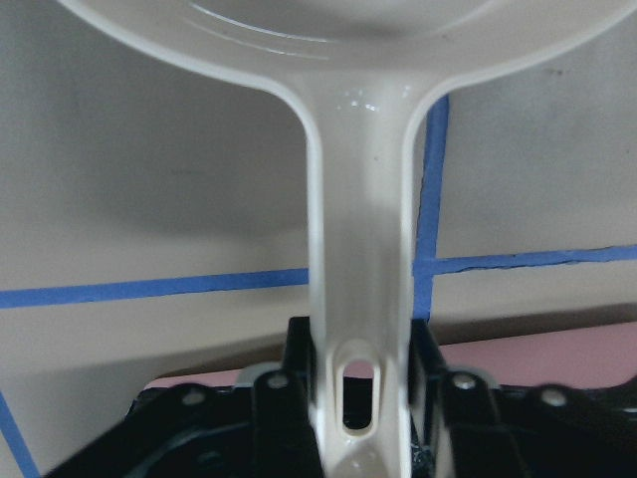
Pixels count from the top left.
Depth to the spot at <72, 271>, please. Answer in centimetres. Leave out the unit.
21.2
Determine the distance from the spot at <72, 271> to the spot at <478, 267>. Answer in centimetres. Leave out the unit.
19.5
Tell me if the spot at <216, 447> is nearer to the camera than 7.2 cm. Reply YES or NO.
NO
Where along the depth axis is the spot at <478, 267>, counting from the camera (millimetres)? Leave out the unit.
233
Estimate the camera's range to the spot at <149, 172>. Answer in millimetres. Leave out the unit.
199
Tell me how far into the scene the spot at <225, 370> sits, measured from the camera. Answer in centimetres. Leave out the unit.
23.9
